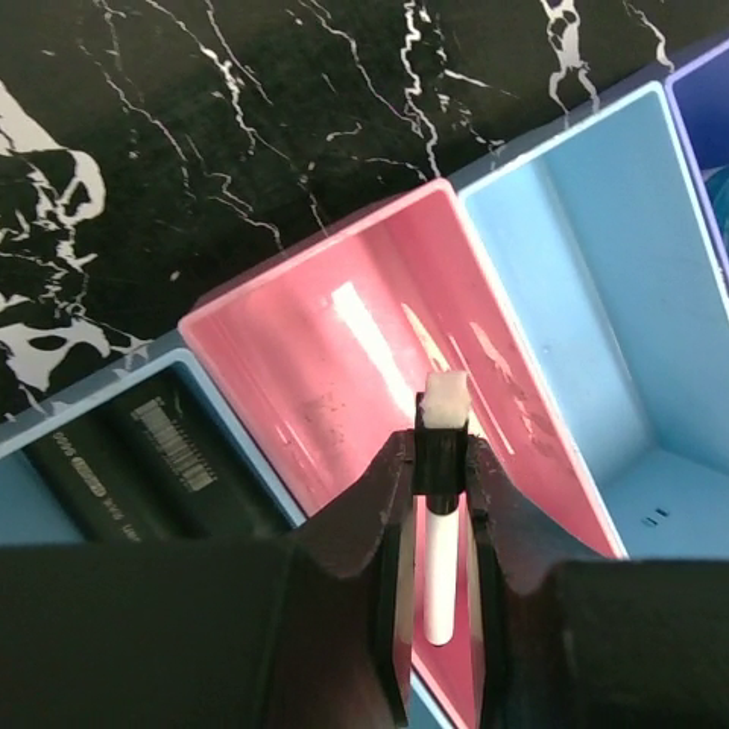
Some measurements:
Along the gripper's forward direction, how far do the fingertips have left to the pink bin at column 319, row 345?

The forward offset of the pink bin at column 319, row 345 from the gripper's fingertips along the gripper's axis is 6.3 cm.

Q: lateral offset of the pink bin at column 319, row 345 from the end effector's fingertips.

I need to move sideways to line up with the pink bin at column 319, row 345, and the move is 4.6 cm left.

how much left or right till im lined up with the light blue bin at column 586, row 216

The side-to-side move that centers the gripper on the light blue bin at column 586, row 216 is 5.5 cm right.

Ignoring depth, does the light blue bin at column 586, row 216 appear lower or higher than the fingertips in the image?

The light blue bin at column 586, row 216 is higher in the image.

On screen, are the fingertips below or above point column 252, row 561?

In the image, the fingertips are above point column 252, row 561.

